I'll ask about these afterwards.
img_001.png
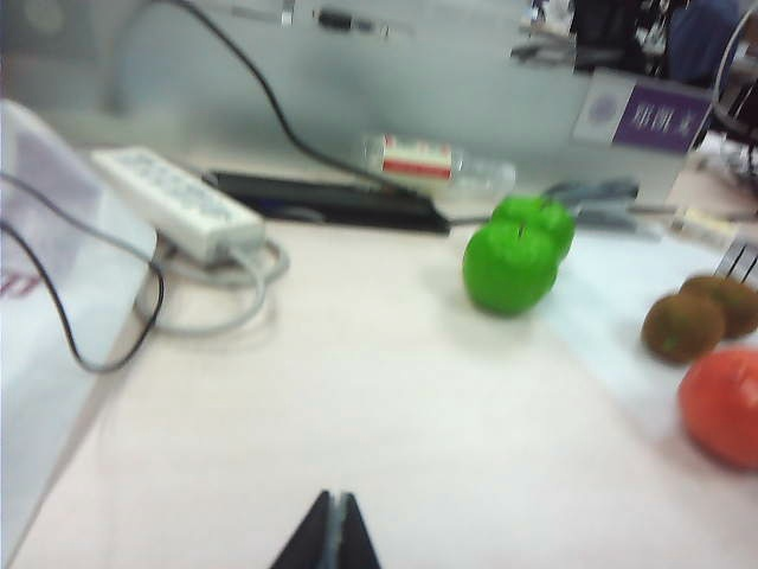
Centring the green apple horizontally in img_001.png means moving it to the left.
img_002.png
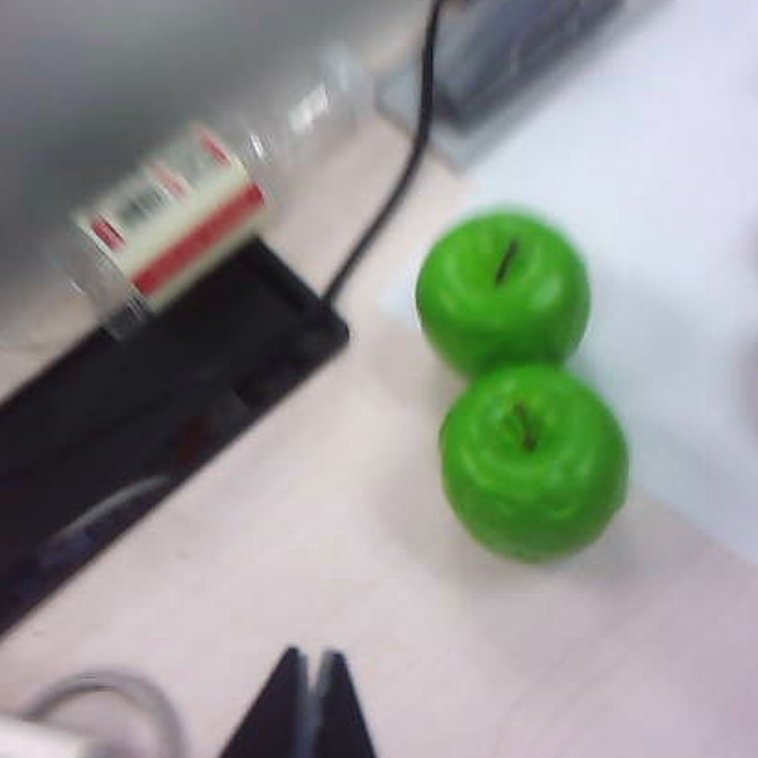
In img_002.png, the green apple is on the right.
